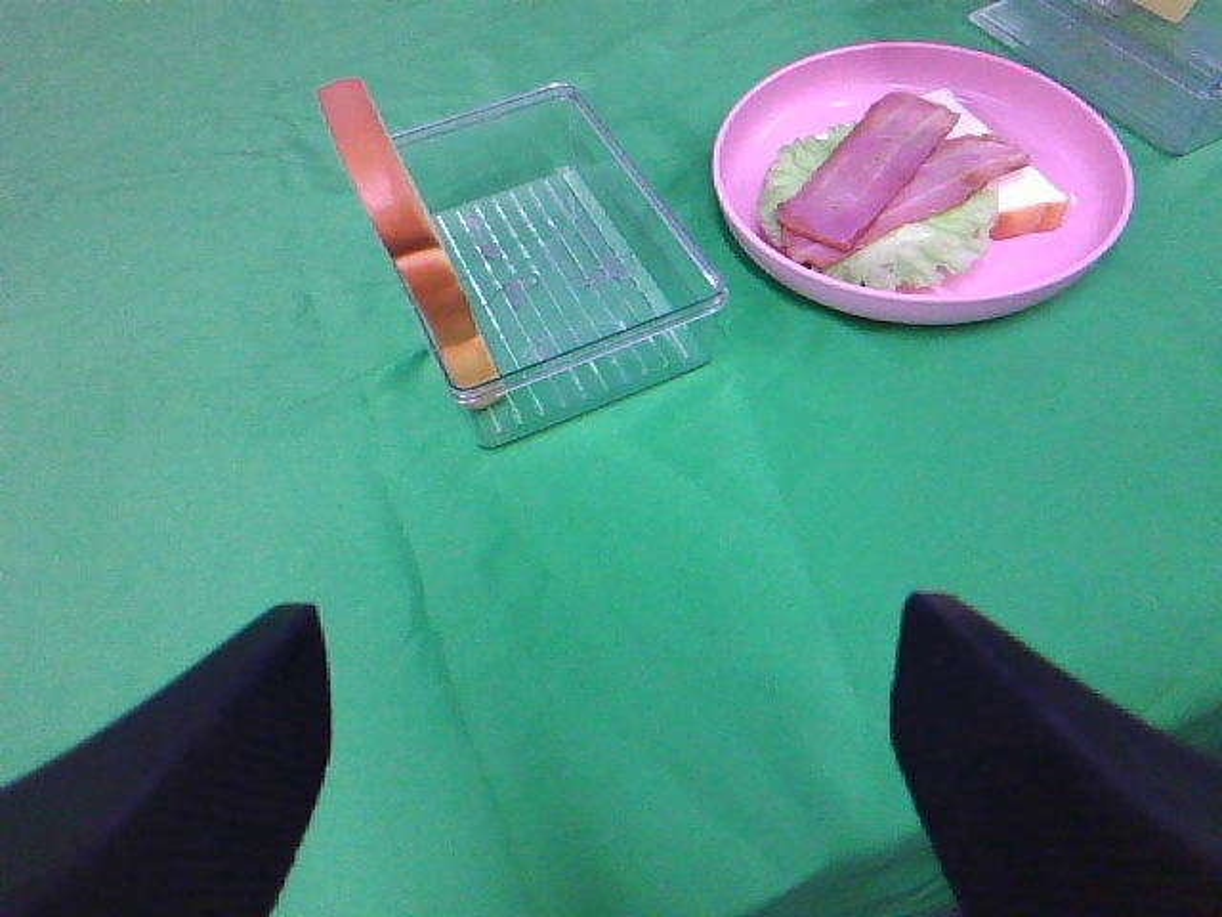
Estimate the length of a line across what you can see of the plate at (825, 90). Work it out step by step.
Physical span ~ 20.8 cm
Opposite edges: (715, 183), (1133, 183)
Span in pixels = 1133 - 715 = 418 px
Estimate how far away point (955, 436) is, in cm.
42.5
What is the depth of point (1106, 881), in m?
0.075
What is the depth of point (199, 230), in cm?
54.7
